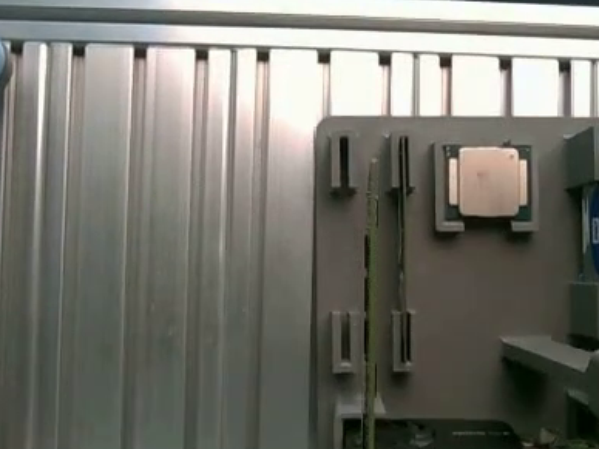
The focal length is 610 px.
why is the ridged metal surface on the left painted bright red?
it isn't red, it's silvery grey
Looking at this photo, what's the depth of the grey tray near <465, 329>? Report lengths in cm.
Its depth is about 37.5 cm.
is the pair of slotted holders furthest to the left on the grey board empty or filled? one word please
empty
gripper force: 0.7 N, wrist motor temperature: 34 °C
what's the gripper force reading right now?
the gripper force is reading 0.7 N.
Could you estimate how far the square processor chip near <487, 179> is from the camera? Report lengths in cm.
That's 37.0 cm.
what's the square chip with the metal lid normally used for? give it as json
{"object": "processor chip", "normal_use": "running computations in a computer or server"}
